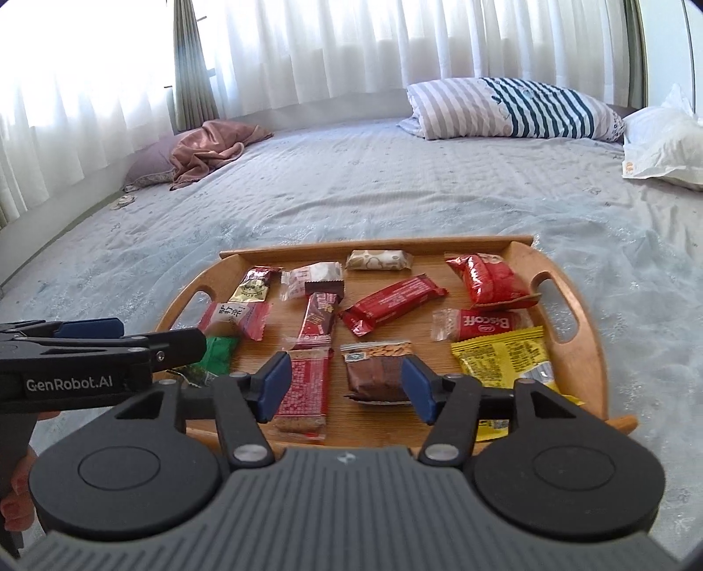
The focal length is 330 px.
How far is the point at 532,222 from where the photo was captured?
37.5cm

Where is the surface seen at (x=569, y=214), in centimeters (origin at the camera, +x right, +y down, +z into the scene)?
(32.4, -9.7, 39.4)

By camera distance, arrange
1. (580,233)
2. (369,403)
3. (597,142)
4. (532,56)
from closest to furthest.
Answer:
1. (369,403)
2. (580,233)
3. (597,142)
4. (532,56)

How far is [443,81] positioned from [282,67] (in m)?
0.790

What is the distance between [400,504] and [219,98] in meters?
1.802

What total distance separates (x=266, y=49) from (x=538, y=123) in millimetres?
1254

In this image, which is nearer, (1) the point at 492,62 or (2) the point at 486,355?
(2) the point at 486,355

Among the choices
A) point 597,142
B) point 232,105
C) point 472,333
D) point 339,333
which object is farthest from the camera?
point 232,105

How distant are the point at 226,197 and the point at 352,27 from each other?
44.25 inches

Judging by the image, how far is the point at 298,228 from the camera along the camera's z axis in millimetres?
464

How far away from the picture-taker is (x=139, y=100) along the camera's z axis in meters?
1.024

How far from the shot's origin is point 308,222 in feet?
1.566

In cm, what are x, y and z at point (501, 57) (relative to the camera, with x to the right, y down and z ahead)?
(69.9, -101.9, 111.8)

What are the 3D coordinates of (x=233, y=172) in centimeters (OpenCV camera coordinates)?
(-33.7, -31.7, 88.9)

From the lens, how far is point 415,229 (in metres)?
0.417

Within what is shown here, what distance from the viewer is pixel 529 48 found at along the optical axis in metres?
1.052

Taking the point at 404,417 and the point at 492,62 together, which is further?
the point at 492,62

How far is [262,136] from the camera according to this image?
1399 mm

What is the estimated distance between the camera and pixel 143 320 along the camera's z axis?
307 millimetres

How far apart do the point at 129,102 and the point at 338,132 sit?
0.907 metres

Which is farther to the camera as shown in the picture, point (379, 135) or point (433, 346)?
point (379, 135)

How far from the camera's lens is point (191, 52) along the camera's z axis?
1163 mm

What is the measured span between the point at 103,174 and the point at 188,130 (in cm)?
51.3
